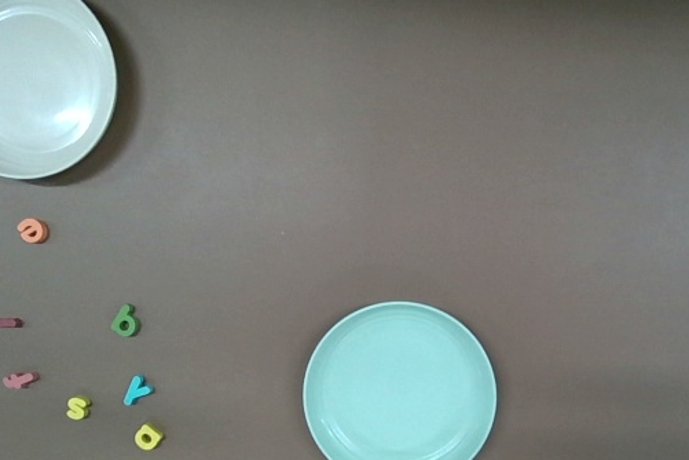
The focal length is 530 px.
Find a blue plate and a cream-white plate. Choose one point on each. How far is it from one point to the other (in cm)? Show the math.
Blue plate: at (399, 383), depth ≈ 56.2 cm
Cream-white plate: at (39, 58), depth ≈ 54.0 cm
Offset in the image plane ≈ 49.9 cm
Depth offset = 56.2 − 54.0 = 2.2 cm
Distance = √(offset in the image plane² + depth offset²) = √(49.9² + 2.2²) = 49.9 cm
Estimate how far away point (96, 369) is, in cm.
57.6
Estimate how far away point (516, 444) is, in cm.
56.8
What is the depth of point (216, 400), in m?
0.575
